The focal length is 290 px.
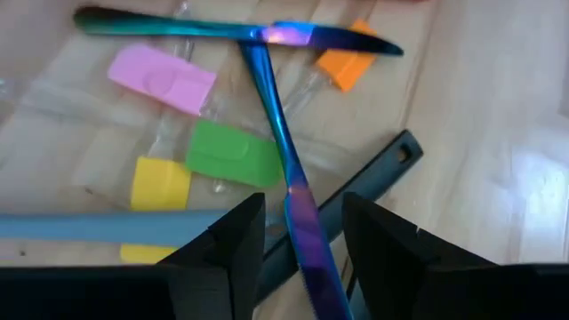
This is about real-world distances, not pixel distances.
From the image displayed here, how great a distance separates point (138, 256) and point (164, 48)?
13.3 cm

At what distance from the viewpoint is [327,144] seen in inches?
8.07

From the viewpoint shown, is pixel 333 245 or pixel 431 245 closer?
pixel 431 245

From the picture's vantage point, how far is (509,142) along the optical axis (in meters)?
0.242

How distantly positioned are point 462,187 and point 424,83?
8.8cm

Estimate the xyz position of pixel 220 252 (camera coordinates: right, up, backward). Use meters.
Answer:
(-0.014, -0.020, -0.064)

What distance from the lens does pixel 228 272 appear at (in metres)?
0.059

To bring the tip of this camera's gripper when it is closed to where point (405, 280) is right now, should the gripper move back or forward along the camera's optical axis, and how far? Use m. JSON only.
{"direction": "back", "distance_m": 0.046}

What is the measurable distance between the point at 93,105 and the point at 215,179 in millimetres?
87

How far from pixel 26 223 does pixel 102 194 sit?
0.038 meters

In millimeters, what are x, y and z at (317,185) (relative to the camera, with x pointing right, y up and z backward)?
(24, -17, -196)

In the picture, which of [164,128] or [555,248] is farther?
[555,248]

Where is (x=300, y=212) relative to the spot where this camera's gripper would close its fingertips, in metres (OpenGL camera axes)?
(0.000, -0.013, -0.065)

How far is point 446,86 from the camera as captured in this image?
24.1cm

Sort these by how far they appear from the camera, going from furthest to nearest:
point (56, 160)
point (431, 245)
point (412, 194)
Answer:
point (412, 194), point (56, 160), point (431, 245)

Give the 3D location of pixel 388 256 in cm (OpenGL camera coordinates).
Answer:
(2.6, -2.4, -7.1)

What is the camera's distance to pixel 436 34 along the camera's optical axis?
25.1 cm

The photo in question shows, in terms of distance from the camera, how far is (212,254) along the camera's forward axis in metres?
0.063

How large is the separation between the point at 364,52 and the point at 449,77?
3.23 inches

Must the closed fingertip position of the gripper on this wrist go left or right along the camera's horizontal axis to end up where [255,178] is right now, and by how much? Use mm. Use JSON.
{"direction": "left", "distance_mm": 28}

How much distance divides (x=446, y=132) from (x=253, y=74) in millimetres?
158

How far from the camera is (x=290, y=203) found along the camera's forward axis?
17.7 centimetres

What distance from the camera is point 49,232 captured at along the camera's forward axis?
0.503 feet

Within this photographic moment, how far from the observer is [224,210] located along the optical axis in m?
0.177

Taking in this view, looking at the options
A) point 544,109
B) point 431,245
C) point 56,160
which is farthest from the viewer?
point 544,109

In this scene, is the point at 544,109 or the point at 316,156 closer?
the point at 316,156

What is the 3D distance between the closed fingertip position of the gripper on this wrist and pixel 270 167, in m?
0.080
